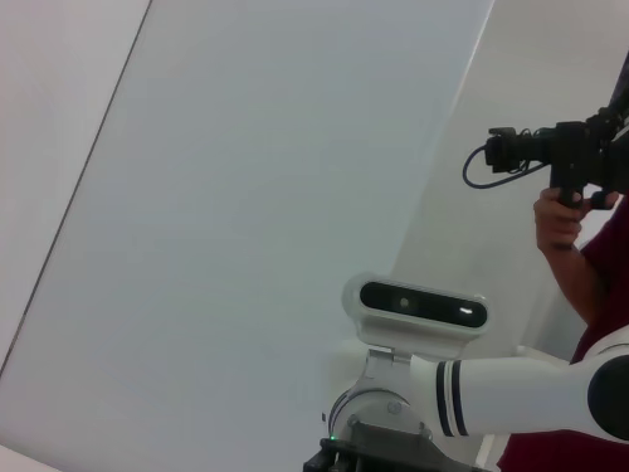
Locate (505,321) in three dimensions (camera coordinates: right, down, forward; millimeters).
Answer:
(514, 232, 2062)

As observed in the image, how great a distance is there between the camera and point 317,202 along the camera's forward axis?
946 mm

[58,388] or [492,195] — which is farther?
[492,195]

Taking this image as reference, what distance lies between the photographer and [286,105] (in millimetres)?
957

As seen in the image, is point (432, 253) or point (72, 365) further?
point (432, 253)

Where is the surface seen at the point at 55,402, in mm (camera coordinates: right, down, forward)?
(-305, 197, 908)

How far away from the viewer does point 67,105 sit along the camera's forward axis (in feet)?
2.85

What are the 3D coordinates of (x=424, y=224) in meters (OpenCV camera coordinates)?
(0.302, -0.031, 2.100)

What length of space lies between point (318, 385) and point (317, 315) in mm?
85

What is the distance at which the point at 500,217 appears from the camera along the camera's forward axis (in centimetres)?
210.5

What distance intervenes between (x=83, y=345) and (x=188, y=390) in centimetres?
13.5

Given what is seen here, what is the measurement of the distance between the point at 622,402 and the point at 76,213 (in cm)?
65.5

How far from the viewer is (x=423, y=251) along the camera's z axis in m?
2.09

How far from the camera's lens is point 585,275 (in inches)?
46.12

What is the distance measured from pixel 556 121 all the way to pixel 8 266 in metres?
1.67

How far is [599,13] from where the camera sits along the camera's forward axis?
85.71 inches

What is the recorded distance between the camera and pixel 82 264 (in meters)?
0.93

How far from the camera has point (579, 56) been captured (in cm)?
216.2

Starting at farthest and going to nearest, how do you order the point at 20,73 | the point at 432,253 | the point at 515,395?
the point at 432,253 > the point at 20,73 > the point at 515,395

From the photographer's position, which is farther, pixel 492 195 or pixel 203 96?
pixel 492 195

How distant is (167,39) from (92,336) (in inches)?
14.82

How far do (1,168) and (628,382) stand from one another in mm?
620

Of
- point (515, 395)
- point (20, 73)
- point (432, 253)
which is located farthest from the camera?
point (432, 253)
